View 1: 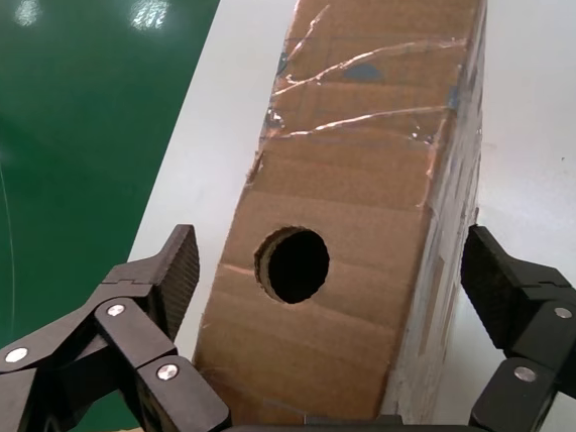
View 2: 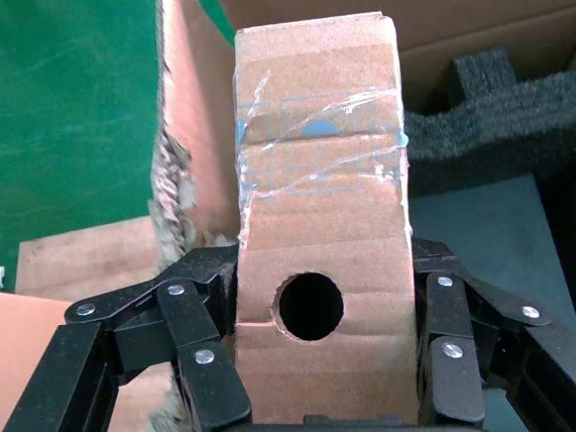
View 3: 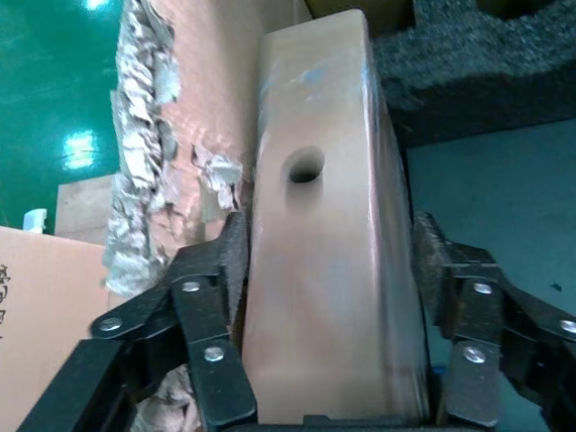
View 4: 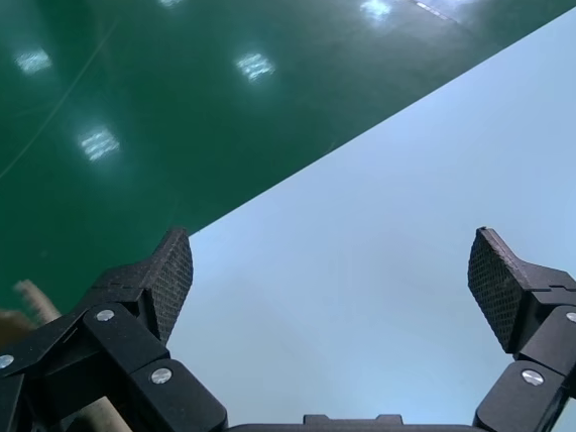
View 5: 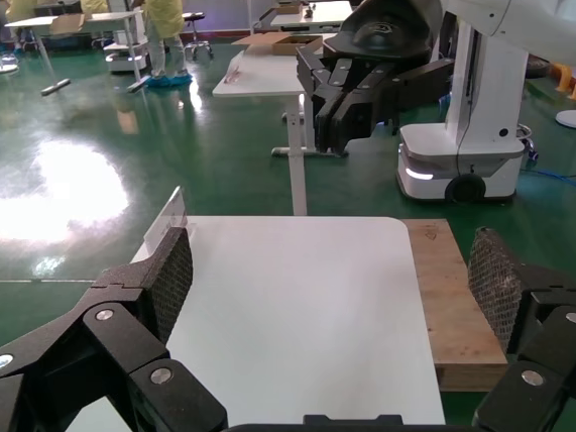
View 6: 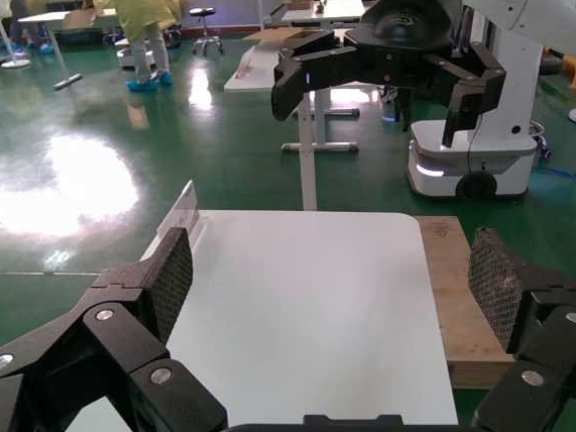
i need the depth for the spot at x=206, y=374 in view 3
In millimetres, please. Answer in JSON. {"answer_mm": 89}
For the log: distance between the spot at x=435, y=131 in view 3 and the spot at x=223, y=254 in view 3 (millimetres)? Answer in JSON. {"answer_mm": 229}
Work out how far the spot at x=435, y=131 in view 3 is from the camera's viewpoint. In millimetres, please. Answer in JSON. {"answer_mm": 313}
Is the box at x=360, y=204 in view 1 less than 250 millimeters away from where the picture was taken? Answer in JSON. {"answer": true}
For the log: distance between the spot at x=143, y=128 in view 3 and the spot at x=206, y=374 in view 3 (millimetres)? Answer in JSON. {"answer_mm": 77}
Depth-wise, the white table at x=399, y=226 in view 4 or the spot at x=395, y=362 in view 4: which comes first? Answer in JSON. {"answer": "spot at x=395, y=362 in view 4"}
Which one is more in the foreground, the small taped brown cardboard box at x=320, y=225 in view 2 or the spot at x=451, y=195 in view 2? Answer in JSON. {"answer": "small taped brown cardboard box at x=320, y=225 in view 2"}
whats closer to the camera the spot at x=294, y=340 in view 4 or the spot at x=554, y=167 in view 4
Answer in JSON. {"answer": "spot at x=294, y=340 in view 4"}
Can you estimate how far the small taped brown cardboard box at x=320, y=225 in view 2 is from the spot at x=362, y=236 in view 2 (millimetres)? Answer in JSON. {"answer_mm": 13}
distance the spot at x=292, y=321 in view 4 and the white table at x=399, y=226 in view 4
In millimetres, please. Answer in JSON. {"answer_mm": 156}
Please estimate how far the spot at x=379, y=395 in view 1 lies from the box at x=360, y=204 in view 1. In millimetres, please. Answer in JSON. {"answer_mm": 46}
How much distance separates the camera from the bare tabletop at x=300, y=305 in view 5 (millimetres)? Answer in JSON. {"answer_mm": 775}
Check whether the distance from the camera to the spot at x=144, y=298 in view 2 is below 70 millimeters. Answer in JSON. {"answer": false}
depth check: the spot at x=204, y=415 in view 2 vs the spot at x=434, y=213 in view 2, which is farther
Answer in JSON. {"answer": "spot at x=434, y=213 in view 2"}
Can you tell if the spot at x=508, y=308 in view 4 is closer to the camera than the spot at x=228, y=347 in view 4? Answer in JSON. {"answer": true}
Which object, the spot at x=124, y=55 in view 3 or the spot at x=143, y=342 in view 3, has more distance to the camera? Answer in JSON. {"answer": "spot at x=124, y=55 in view 3"}
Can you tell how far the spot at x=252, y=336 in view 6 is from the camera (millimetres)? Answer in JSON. {"answer_mm": 708}
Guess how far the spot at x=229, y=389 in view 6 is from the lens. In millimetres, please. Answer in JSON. {"answer_mm": 630}
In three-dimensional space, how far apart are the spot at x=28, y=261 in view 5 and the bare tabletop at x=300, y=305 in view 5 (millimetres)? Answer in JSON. {"answer_mm": 1915}
